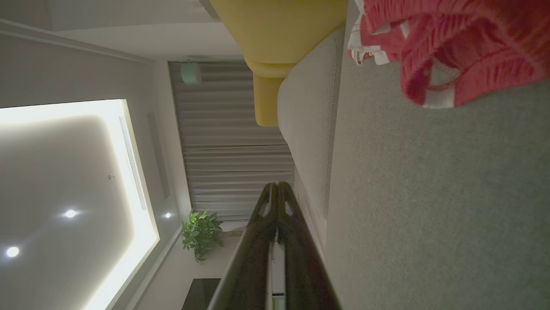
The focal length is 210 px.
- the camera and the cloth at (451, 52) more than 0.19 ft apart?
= yes
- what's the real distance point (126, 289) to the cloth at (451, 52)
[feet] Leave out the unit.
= 11.8
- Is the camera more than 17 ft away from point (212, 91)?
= no
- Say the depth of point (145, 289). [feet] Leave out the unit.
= 9.2
